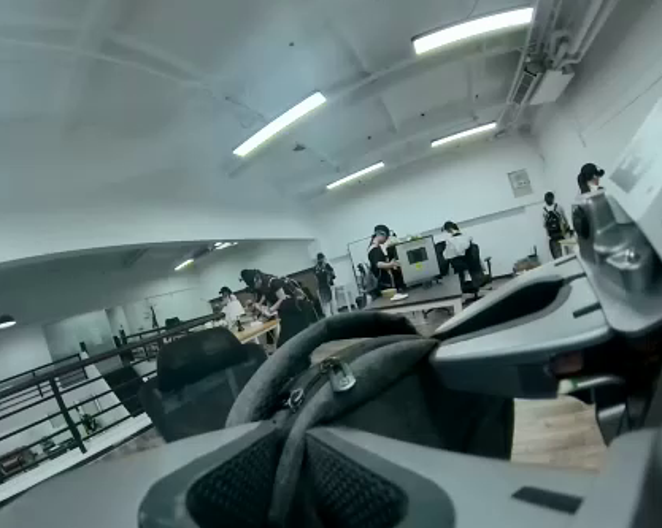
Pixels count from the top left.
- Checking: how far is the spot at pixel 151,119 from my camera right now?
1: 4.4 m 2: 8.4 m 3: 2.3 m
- 3: 2.3 m
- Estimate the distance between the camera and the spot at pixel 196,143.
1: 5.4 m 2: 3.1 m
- 2: 3.1 m
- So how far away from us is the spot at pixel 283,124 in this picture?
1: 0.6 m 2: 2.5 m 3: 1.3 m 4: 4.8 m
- 2: 2.5 m
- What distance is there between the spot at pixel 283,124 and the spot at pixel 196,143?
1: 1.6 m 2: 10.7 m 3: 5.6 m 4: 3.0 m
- 1: 1.6 m
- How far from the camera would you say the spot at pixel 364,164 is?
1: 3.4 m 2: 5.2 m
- 2: 5.2 m
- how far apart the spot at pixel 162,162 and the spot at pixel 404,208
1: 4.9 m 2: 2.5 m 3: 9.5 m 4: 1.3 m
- 1: 4.9 m
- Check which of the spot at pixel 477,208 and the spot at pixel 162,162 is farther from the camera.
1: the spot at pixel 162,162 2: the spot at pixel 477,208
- 2: the spot at pixel 477,208
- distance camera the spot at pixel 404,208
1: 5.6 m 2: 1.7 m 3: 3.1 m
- 1: 5.6 m
